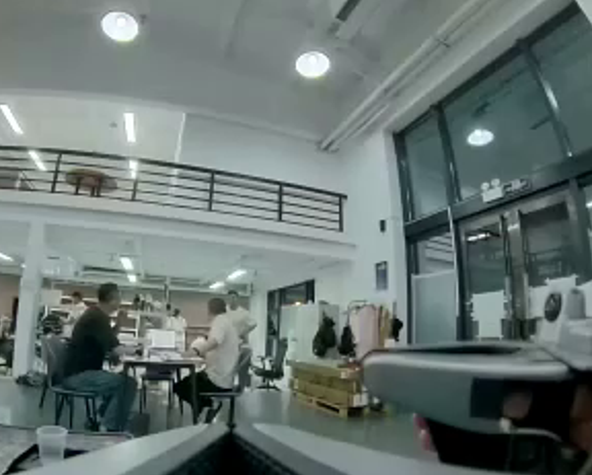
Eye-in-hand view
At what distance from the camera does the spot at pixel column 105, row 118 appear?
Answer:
5.563 m
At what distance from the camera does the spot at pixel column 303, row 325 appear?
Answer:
5.699 m
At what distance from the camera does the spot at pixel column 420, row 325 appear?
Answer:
4.468 m
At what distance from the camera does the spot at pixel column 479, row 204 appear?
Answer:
3.809 m
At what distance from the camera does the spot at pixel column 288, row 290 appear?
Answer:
6.890 m
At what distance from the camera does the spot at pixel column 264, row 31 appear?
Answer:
4.621 m
